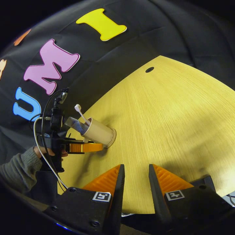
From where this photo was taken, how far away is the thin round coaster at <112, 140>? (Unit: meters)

Depth: 0.346 meters.

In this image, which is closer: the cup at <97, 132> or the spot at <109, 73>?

The cup at <97, 132> is nearer the lens.

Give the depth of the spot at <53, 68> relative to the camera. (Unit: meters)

I'd estimate 0.495 meters.

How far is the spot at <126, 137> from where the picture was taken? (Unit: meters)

I'd say 0.312 meters.

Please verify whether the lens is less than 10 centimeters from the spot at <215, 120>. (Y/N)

N

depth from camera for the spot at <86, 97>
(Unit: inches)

Approximately 28.6 inches.

